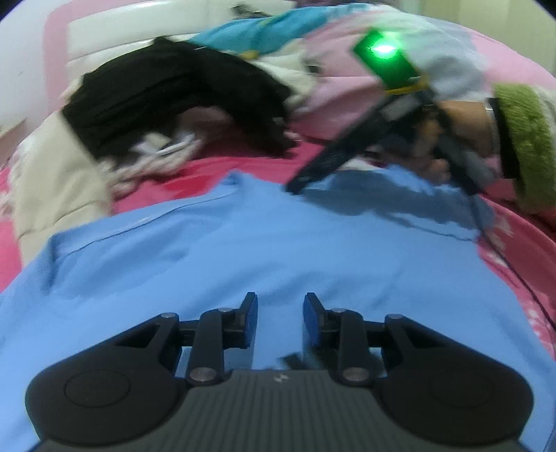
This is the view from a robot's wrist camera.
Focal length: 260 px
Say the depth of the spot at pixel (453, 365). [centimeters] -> Roughly 5.3cm
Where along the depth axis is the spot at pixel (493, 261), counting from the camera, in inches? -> Roughly 7.4in
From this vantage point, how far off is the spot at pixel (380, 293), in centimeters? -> Roughly 16.0cm
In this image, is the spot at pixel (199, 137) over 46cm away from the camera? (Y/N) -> N
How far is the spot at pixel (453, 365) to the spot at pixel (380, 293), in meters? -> Roughly 0.108m
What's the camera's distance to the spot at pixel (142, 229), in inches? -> Roughly 7.9in
